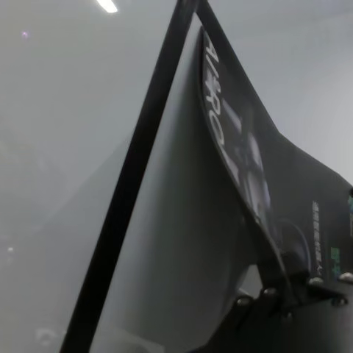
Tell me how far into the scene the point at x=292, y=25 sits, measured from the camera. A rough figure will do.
Approx. 40cm.
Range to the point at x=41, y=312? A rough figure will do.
Approx. 16cm.
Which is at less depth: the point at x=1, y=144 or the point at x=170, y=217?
The point at x=1, y=144.
